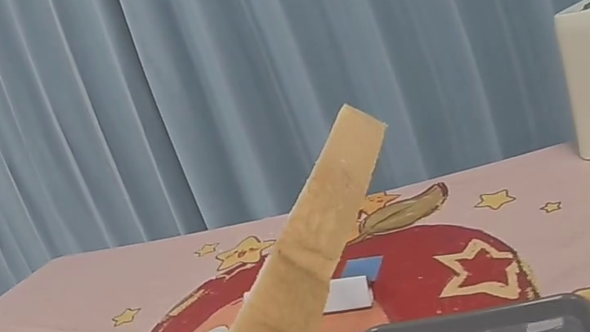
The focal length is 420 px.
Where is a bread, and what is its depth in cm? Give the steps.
Pixel: (299, 259)
Endpoints: (271, 251), (331, 282)
Size in pixels = √((331 - 271)² + (282 - 251)²) = 68 px
True size ≈ 1.2 cm
Depth = focal length × true size / size in pixels = 420 × 1.2 / 68 = 7.4 cm
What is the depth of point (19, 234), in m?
1.716
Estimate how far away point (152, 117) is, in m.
1.237
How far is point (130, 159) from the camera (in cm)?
131.5
